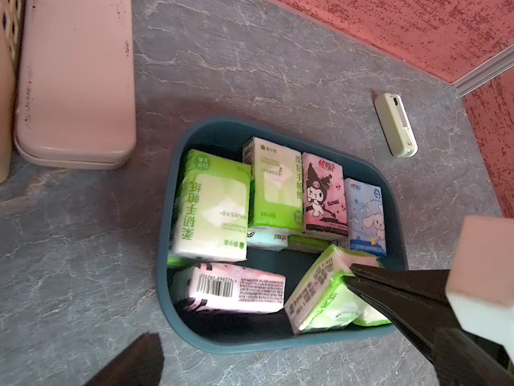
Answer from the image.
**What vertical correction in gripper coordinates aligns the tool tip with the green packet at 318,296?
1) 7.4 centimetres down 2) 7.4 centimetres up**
1)

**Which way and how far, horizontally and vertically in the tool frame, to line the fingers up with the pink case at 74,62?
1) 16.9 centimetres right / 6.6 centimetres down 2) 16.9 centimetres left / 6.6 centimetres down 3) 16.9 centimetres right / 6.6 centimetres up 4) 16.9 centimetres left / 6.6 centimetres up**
4)

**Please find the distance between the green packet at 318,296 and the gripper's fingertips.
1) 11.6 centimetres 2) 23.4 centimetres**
1)

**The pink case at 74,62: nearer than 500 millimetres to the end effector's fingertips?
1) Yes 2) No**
1)

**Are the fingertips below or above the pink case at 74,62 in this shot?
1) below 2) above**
1)

